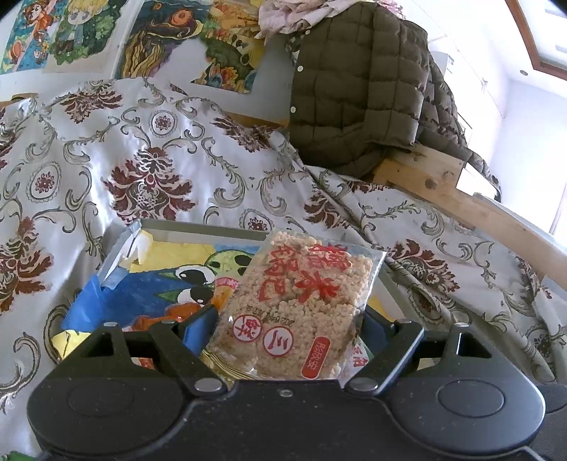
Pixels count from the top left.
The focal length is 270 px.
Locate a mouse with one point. This photo doesn't show any mouse.
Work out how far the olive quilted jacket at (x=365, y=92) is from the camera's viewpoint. 62.4 cm, roughly.
